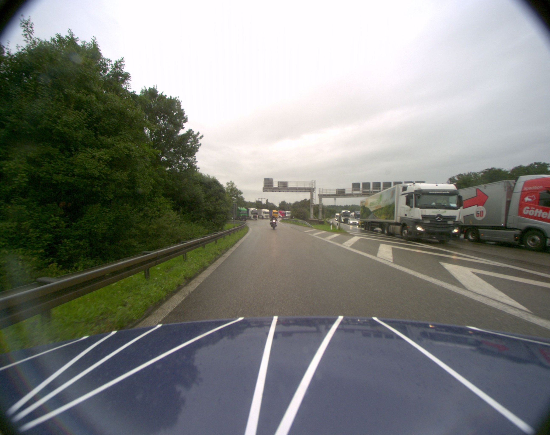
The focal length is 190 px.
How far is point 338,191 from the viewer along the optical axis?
3906 centimetres

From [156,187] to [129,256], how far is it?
14.9 feet

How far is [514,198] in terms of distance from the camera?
35.2 feet

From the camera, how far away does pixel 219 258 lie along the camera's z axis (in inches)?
319

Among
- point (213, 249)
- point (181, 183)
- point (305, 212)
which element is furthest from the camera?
point (305, 212)

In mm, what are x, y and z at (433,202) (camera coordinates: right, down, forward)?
(9534, -1069, 11726)

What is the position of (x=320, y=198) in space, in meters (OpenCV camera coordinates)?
(9.13, -4.33, 39.72)

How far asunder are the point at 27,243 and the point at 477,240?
22962 mm

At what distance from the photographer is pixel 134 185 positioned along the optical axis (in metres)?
9.43

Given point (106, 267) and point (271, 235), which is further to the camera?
point (271, 235)

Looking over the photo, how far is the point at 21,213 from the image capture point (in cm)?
571

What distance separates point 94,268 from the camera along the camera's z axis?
8055 mm

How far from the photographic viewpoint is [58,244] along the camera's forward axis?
6.73 meters

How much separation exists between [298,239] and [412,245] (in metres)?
6.29

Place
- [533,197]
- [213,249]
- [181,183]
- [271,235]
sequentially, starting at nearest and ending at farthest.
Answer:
[213,249]
[533,197]
[181,183]
[271,235]

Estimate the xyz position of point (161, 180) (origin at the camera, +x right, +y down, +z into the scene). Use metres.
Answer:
(-7.71, -2.65, 12.99)

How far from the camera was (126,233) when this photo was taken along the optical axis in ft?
32.6

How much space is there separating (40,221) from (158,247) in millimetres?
6697

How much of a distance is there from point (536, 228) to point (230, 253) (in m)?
15.1

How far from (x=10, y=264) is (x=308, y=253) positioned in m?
8.50

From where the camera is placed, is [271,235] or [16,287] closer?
[16,287]

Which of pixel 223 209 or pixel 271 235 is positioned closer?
pixel 271 235

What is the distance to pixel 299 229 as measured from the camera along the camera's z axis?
21453mm
